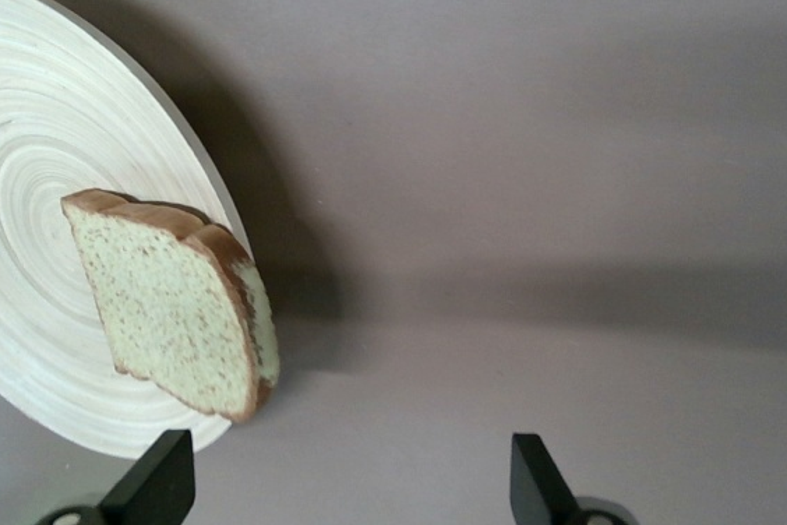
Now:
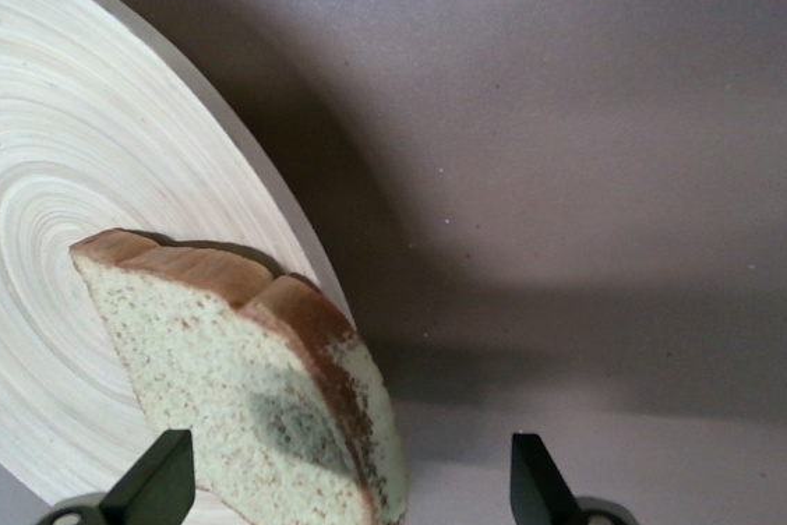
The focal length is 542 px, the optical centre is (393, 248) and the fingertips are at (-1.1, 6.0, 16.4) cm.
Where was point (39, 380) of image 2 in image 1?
[13, 303]
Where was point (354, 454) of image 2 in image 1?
[243, 328]
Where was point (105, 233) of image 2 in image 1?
[87, 191]
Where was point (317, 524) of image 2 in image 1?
[220, 384]
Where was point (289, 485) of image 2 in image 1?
[204, 358]
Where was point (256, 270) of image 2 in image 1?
[194, 219]
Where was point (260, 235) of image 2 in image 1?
[198, 199]
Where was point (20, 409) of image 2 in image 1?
out of view
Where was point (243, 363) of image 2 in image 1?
[181, 276]
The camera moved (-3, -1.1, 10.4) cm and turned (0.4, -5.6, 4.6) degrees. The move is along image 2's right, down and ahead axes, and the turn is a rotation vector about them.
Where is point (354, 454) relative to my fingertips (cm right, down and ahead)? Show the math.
Match in image 1: (243, 328)
Lens distortion: small
With the camera's turn undone = (243, 328) rotated by (-0.4, 5.6, -4.6) degrees = (305, 340)
Parallax in y = 340 - 454 = -114 px
Pixels from centre = 340 - 248 = 92 px
Depth = (focal length * move down - pixels from centre * move ahead) / parallax = (542 * (-1.1) - 92 * 10.4) / (-114) = (-596.2 - 956.8) / (-114) = -1553 / (-114) = 13.6 cm
Right of the camera = (x - centre x) * depth / focal length = (354 - 393) * 13.6 / 542 = -1.0 cm
Down from the camera = (y - centre y) * depth / focal length = (454 - 248) * 13.6 / 542 = 5.2 cm
Offset = (right, down, depth) - fingertips = (-1.0, 5.2, 13.6) - (-1.1, 6.0, 16.4) = (0.1, -0.8, -2.8) cm
Would the fingertips close on that exact spot? maybe
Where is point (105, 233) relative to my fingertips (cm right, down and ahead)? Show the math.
Match in image 1: (87, 191)
Lens distortion: small
With the camera's turn undone = (87, 191) rotated by (-0.4, 5.6, -4.6) degrees = (150, 219)
Parallax in x = 150 - 105 = 45 px
Pixels from centre = 150 - 393 = -243 px
Depth = (focal length * move right - pixels from centre * move ahead) / parallax = (542 * (-3) - (-243) * 10.4) / 45 = (-1626 - (-2527.2)) / 45 = 901.2 / 45 = 20.0 cm
Right of the camera = (x - centre x) * depth / focal length = (105 - 393) * 20.0 / 542 = -10.6 cm
Down from the camera = (y - centre y) * depth / focal length = (233 - 248) * 20.0 / 542 = -0.6 cm
Offset = (right, down, depth) - fingertips = (-10.6, -0.6, 20.0) - (-1.1, 6.0, 16.4) = (-9.5, -6.6, 3.6) cm
Would the fingertips close on that exact spot? no
